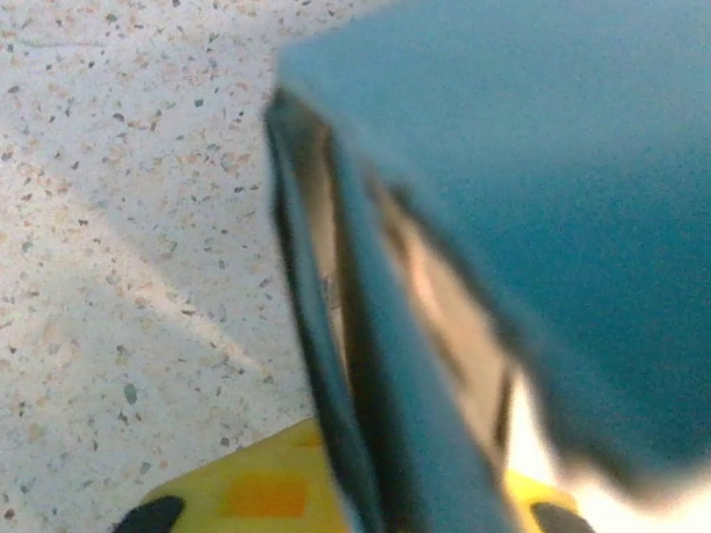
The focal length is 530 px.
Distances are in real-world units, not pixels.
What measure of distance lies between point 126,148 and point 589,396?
160 millimetres

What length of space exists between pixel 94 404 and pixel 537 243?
0.455 feet

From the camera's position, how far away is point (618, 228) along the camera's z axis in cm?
17.0

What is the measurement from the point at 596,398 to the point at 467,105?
100mm

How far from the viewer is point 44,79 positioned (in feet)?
0.553

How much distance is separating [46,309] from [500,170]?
0.469 feet

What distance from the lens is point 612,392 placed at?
15.8 cm

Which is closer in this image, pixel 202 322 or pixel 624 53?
pixel 202 322

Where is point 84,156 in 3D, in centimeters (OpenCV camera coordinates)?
(-8.5, -3.4, 16.2)

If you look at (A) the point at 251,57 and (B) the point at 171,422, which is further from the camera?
(A) the point at 251,57

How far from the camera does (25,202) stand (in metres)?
0.158

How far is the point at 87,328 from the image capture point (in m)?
0.150

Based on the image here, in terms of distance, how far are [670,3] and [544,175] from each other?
3.25 inches

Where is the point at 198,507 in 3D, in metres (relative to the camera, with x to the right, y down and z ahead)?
(-0.018, 0.028, 0.062)

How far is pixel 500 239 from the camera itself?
0.166m

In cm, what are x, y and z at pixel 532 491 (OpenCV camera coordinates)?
(2.2, 2.8, 6.6)

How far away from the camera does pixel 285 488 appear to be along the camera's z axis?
0.072 meters

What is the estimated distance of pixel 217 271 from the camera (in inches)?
6.11

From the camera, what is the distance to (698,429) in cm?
15.4

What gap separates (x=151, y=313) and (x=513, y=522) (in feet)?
0.395
